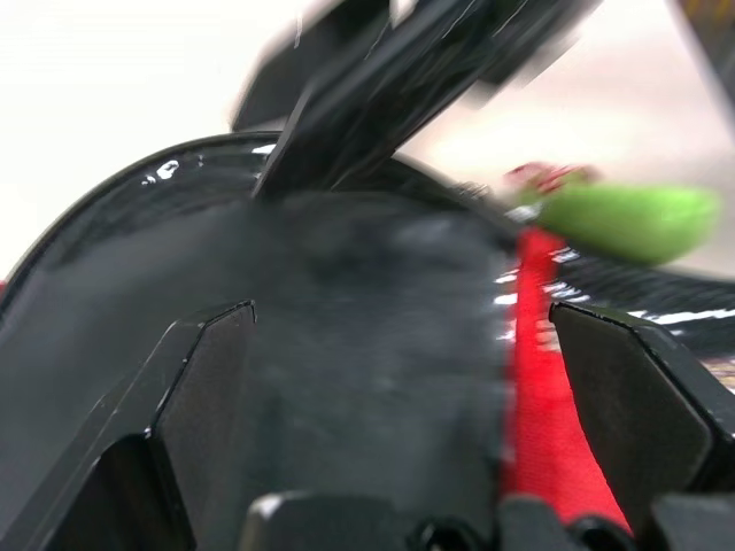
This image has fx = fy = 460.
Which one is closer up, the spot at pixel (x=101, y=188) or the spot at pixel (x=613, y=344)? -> The spot at pixel (x=613, y=344).
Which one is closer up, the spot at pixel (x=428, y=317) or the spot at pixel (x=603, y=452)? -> The spot at pixel (x=603, y=452).
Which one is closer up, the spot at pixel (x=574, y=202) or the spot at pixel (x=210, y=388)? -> The spot at pixel (x=210, y=388).
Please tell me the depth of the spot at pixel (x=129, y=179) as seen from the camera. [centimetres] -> Around 17.2 centimeters.
